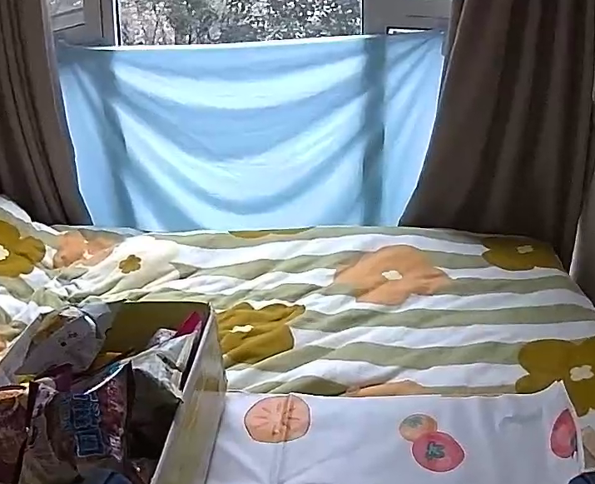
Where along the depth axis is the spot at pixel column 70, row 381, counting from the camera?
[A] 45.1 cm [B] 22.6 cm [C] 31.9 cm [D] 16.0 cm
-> A
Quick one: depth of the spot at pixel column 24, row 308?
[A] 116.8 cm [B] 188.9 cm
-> A
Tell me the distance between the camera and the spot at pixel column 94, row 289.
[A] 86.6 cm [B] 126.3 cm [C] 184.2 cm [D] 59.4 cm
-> B
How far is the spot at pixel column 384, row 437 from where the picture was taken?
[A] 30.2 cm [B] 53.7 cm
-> B
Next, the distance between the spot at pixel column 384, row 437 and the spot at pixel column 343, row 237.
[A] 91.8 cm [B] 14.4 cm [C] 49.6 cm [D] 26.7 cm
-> A
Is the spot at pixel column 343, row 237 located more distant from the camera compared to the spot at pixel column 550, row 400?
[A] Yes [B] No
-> A
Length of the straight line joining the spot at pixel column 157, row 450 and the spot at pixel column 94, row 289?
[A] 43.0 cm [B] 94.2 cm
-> B
